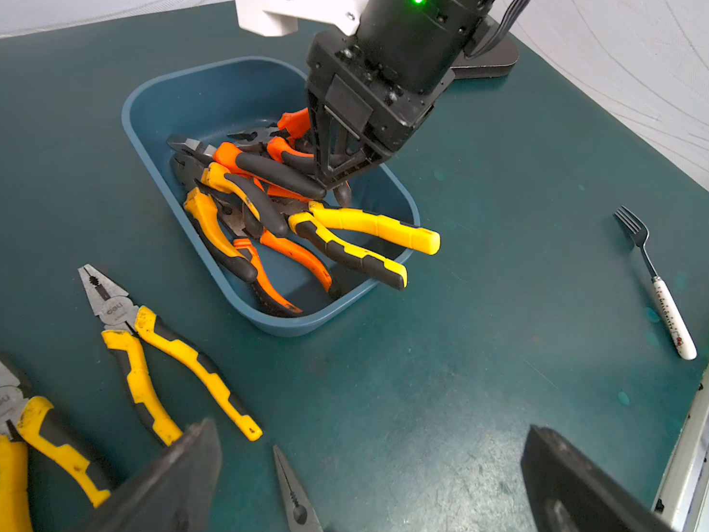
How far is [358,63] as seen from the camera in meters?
0.175

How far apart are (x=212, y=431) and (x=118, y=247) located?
0.245 meters

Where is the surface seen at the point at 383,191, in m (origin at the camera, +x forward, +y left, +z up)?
(0.281, -0.026, 0.061)

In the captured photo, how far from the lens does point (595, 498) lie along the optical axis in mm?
65

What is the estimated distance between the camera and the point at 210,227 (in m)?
0.254

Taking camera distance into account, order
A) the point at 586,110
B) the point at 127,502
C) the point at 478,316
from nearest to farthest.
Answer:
the point at 127,502 < the point at 478,316 < the point at 586,110

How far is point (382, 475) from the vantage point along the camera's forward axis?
0.237 meters

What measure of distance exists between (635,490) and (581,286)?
0.178 metres

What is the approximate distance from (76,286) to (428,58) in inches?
11.46

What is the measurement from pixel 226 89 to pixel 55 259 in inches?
7.46

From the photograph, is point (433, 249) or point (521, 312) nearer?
point (433, 249)

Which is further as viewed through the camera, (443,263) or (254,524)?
(443,263)

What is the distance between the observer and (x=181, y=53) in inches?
15.49

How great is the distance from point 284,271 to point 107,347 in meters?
0.136

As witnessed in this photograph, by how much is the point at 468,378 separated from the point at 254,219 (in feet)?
0.720

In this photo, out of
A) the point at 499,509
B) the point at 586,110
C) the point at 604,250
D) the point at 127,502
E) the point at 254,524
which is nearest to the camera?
the point at 127,502

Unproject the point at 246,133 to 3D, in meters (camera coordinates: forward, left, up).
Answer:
(0.310, 0.101, 0.117)

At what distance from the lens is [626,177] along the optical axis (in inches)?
17.67

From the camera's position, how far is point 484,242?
13.70 inches

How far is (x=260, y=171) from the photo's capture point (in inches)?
9.80

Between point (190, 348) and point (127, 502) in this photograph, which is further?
point (190, 348)

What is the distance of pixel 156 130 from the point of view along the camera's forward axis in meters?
0.282

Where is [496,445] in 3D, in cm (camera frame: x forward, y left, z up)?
(25.8, -11.6, -13.6)
